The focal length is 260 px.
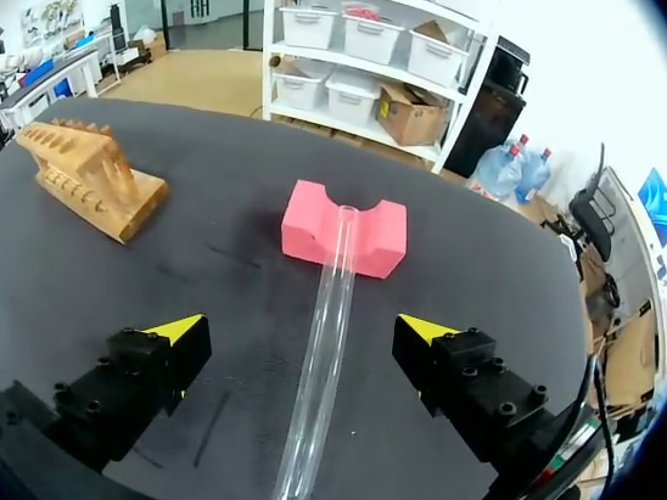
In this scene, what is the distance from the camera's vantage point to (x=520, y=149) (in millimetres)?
1064

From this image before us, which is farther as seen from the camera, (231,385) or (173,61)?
(173,61)

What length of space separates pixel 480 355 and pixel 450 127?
1520mm

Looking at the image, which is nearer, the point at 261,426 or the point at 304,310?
the point at 261,426

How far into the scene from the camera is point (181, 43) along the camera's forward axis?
7.756 feet

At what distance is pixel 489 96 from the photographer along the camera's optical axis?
1.081m

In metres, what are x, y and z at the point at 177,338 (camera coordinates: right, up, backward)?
(-0.053, -0.032, -0.073)

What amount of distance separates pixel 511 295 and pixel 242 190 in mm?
280

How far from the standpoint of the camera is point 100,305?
0.132m

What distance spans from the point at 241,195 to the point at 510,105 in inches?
62.97

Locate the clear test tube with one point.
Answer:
[324, 348]

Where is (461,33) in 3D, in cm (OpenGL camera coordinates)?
(84.8, 129.7, -101.0)

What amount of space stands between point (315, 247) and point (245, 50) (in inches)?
143.07

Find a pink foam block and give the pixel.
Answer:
[308, 225]

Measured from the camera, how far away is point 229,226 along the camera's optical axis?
0.634ft

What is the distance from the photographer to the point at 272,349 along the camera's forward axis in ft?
0.499

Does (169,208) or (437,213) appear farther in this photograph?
(437,213)

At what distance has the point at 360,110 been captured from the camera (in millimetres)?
1284

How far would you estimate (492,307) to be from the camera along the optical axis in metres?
0.199
